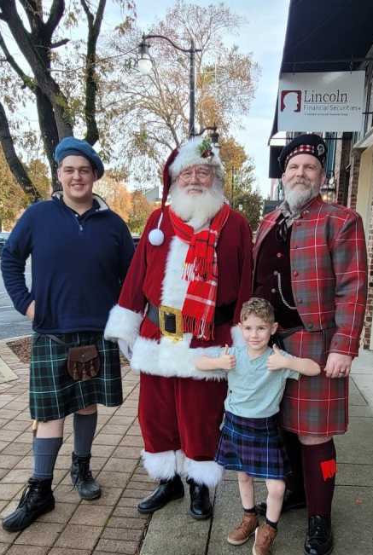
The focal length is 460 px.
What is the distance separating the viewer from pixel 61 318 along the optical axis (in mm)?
2549

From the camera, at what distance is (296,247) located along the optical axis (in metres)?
2.15

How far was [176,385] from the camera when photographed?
2.46m

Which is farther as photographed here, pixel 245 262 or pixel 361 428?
pixel 361 428

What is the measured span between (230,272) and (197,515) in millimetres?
1353

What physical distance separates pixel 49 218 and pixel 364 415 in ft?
10.2

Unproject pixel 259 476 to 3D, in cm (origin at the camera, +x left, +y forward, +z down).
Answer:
(-35, 213, 94)

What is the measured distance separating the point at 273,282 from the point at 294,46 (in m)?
4.21

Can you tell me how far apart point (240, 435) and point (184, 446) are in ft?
1.42

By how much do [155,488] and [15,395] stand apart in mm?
2309

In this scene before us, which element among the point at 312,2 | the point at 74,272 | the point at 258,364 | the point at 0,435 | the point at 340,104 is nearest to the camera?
the point at 258,364

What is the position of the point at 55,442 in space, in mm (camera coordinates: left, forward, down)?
(752, 2638, 954)

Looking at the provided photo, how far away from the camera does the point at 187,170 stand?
2.44m

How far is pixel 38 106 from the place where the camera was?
5967 mm

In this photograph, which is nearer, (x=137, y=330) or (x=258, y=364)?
(x=258, y=364)

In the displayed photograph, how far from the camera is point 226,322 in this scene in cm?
242

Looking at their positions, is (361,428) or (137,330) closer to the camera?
(137,330)

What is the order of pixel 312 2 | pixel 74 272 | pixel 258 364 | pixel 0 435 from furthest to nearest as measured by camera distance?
pixel 312 2 → pixel 0 435 → pixel 74 272 → pixel 258 364

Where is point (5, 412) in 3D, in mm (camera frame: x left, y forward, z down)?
(1621, 4122, 1209)

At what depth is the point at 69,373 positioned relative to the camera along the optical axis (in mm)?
2585

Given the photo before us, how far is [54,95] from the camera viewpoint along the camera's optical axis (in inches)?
218

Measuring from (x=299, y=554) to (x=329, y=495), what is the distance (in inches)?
12.3

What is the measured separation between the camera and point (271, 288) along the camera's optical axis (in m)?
2.28
